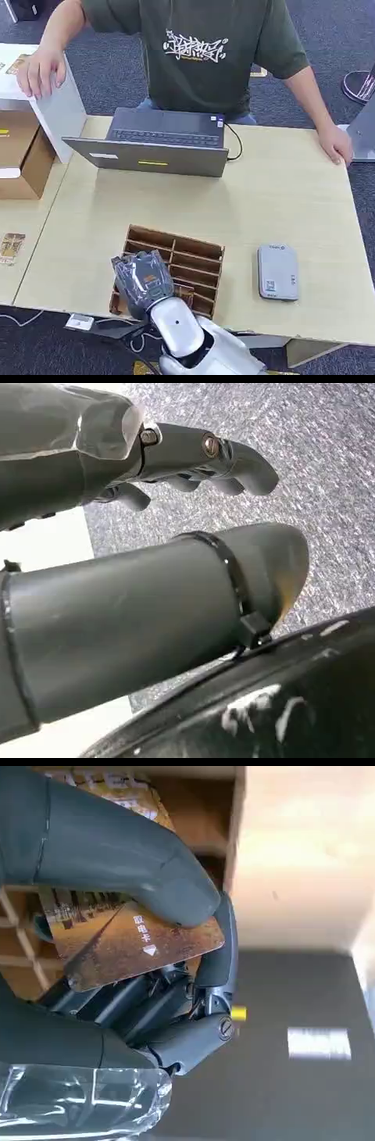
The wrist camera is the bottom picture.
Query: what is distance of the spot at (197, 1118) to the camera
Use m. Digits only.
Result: 0.321
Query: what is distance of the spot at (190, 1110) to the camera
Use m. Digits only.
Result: 0.327
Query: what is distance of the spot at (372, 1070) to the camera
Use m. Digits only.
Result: 0.335
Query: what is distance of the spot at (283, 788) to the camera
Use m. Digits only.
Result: 0.210
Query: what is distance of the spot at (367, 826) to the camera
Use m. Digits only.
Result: 0.238
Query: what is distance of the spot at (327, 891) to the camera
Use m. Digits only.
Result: 0.325
